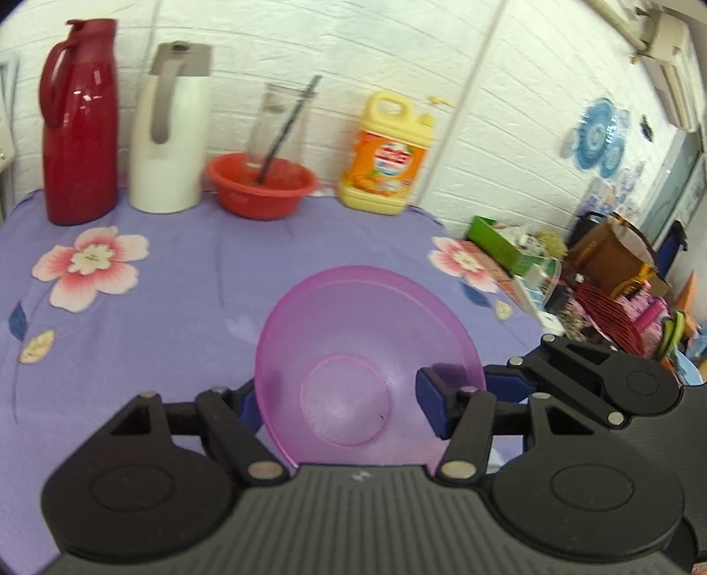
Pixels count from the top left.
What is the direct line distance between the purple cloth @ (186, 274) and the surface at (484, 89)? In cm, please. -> 75.0 centimetres
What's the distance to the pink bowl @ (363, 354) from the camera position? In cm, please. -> 14.6 centimetres
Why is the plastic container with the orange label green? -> It is not green; it is yellow.
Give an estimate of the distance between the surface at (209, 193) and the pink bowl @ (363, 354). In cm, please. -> 48.9 centimetres
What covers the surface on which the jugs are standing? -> A purple cloth with a floral pattern
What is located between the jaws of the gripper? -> A translucent pink-purple bowl
